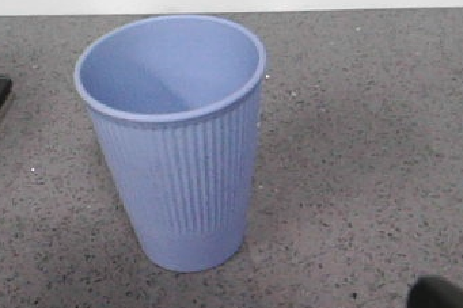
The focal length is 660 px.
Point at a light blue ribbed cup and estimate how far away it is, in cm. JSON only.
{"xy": [169, 84], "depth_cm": 32.4}
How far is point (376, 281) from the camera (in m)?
0.319
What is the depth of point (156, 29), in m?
0.314
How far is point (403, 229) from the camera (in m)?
0.343
